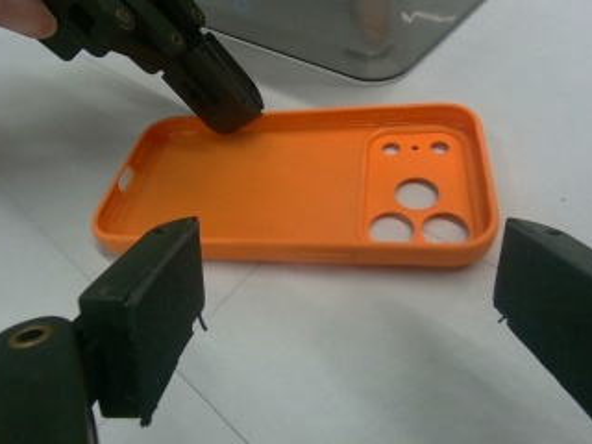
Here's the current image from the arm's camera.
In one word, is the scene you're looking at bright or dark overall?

Bright

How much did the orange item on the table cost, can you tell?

I can't tell its price from what I see.

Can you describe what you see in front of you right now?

An orange phone case lies open side up on a white surface with thin dark lines, and its camera cutouts are on the right. Dark gripper parts reach in from the left and right edges, and another dark jointed piece touches the far rim of the case. Part of a translucent grey object is visible at the top.

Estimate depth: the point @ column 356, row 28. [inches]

7.9 in

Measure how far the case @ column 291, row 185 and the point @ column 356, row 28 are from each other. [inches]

3.7 in

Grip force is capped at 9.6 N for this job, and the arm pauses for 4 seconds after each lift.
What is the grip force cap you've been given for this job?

9.6 N

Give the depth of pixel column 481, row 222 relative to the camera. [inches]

5.6 in

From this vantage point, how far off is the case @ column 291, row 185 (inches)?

6.6 in

